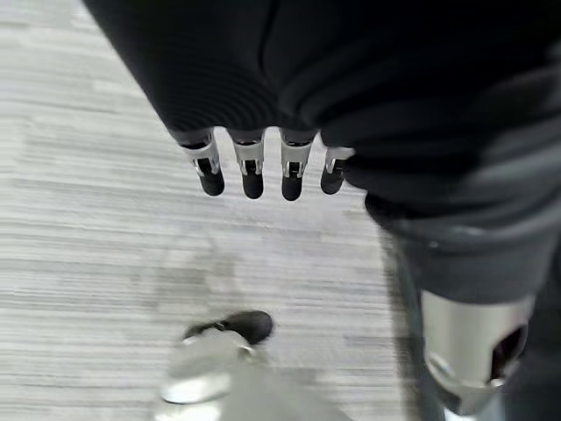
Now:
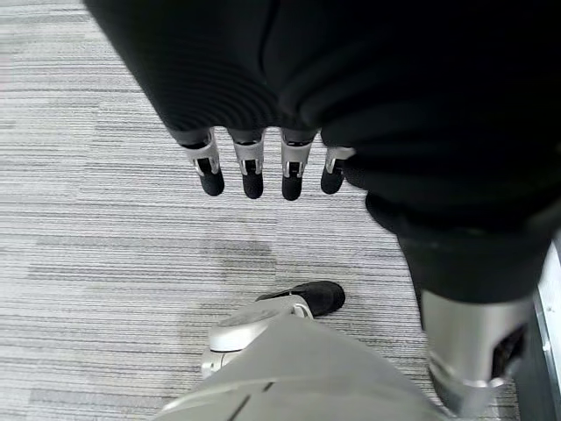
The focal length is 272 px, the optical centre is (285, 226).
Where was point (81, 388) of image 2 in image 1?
out of view
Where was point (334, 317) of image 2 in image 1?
[262, 346]
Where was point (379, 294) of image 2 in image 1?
[307, 323]
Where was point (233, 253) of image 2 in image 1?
[167, 281]
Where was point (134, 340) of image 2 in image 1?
[51, 373]
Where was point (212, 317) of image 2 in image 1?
[138, 348]
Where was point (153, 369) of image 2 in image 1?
[71, 404]
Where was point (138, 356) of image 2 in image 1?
[54, 390]
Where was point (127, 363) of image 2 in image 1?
[42, 397]
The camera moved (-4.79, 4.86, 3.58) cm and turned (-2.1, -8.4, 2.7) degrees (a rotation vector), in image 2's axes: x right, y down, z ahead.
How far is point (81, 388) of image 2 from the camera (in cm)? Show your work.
Same point in image 1: out of view, so can't triangulate
Depth by eye: about 52.3 cm
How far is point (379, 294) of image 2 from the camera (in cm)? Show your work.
Same point in image 1: (307, 323)
Lens distortion: small
Corrected for the turn = (307, 323) rotated by (2.1, 8.4, -2.7) degrees = (352, 312)
Shift in x = 352 - 379 = -27 px
Pixels from centre = 352 - 285 = 67 px
Depth = (focal length * move right - pixels from centre * move ahead) / shift = (272 * (-4.79) - 67 * 3.58) / (-27) = (-1302.88 - 239.86) / (-27) = -1542.74 / (-27) = 57.1 cm
